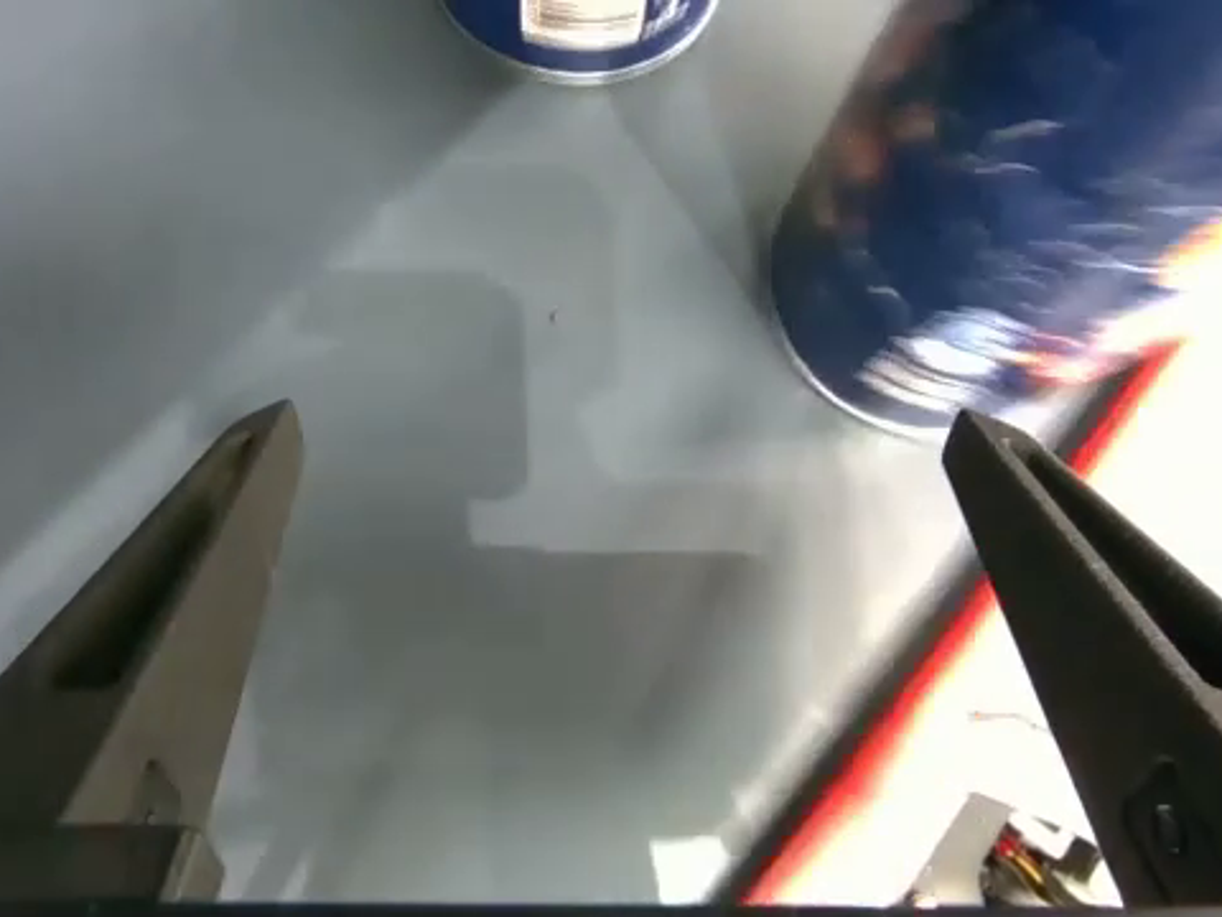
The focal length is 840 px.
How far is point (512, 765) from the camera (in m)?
0.157
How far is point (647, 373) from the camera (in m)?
0.178
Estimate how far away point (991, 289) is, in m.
0.119
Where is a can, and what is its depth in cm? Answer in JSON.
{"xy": [581, 42], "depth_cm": 17.5}
